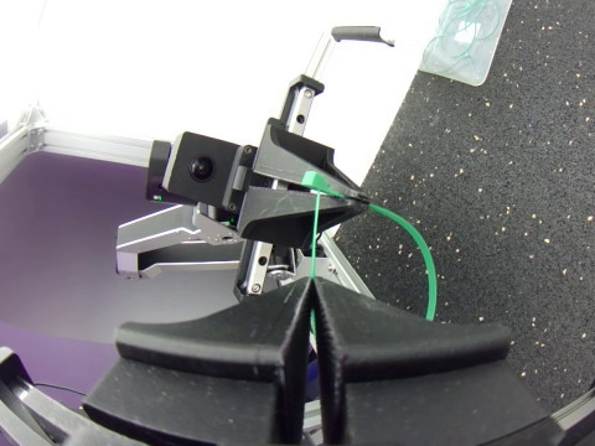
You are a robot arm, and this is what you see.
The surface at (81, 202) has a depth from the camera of 150 centimetres.
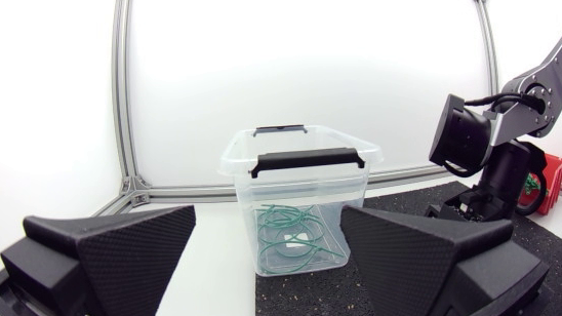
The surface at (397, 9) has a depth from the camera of 56 centimetres.
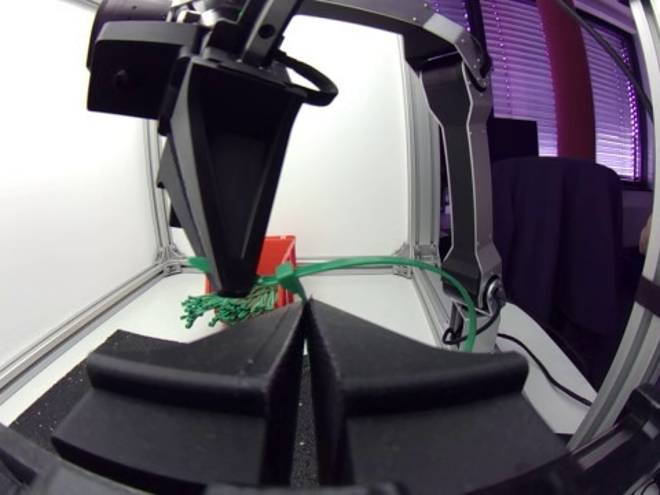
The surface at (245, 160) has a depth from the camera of 11 centimetres.
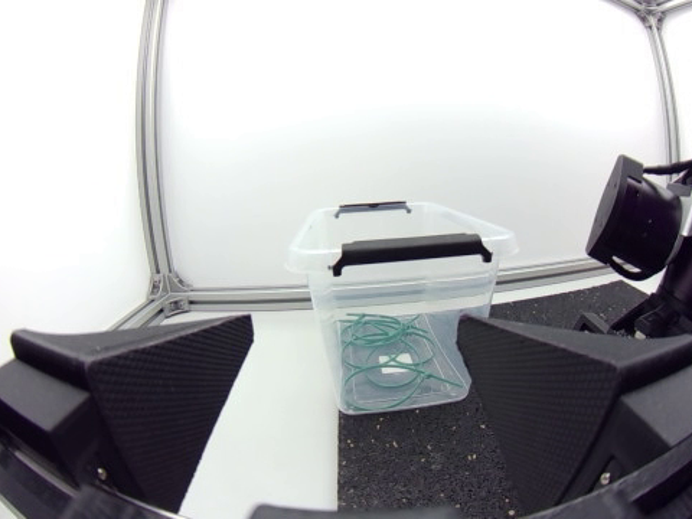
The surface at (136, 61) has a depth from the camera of 47 centimetres.
